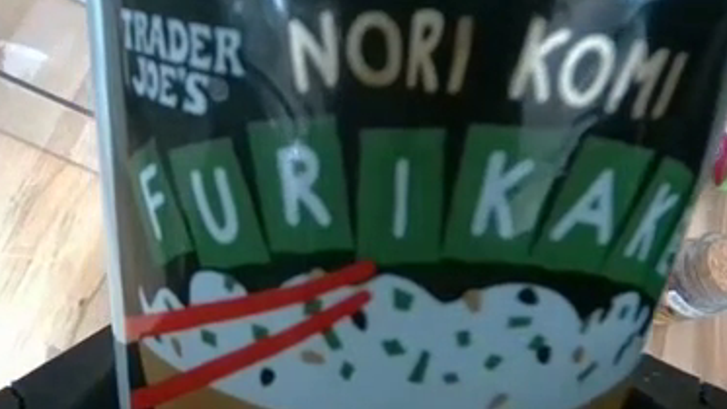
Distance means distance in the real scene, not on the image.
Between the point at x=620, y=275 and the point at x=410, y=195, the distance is 23 millimetres.
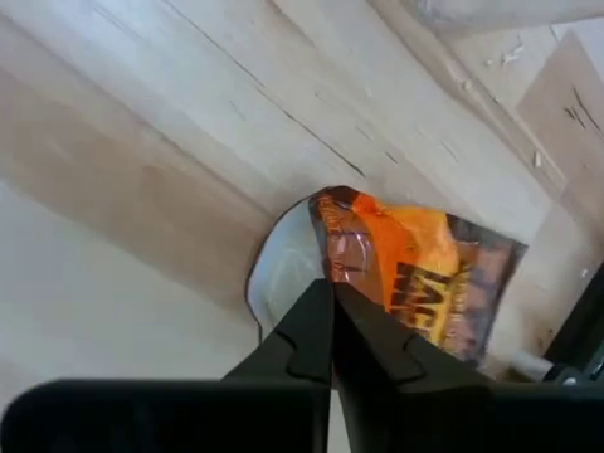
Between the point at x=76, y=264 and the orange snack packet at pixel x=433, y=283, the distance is 132 millimetres.
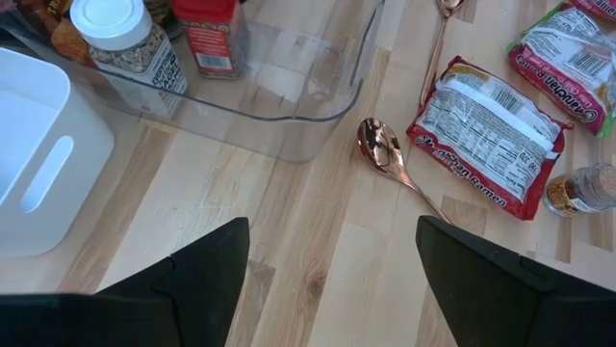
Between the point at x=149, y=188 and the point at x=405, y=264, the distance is 239 millimetres.
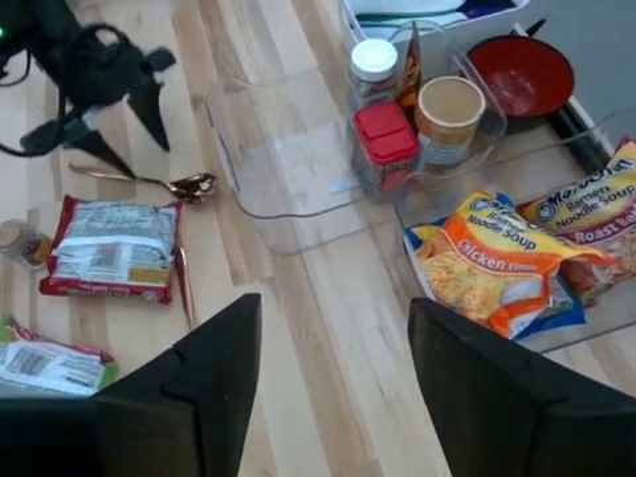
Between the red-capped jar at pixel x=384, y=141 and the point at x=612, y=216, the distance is 208 millimetres.
